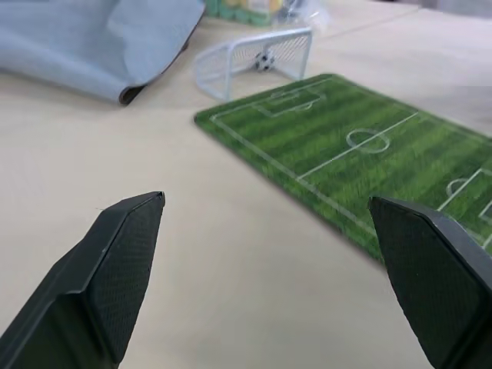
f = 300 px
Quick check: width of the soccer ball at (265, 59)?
0.9 inches

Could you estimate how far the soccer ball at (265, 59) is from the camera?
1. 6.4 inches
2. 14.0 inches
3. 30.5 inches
2

